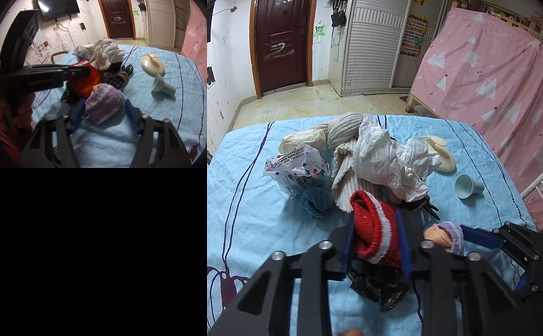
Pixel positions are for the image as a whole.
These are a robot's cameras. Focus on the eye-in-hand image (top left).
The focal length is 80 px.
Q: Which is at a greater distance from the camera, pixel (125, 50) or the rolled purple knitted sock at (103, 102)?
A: Pixel (125, 50) is the farther one.
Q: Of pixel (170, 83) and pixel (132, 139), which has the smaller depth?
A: The closer one is pixel (132, 139).
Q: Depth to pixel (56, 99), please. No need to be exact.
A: 167 mm from the camera.
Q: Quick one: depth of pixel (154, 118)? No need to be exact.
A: The depth is 98 mm.
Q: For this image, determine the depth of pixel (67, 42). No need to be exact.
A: About 1121 mm.
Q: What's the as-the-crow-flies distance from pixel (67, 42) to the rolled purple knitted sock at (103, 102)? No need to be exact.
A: Roughly 1378 mm.
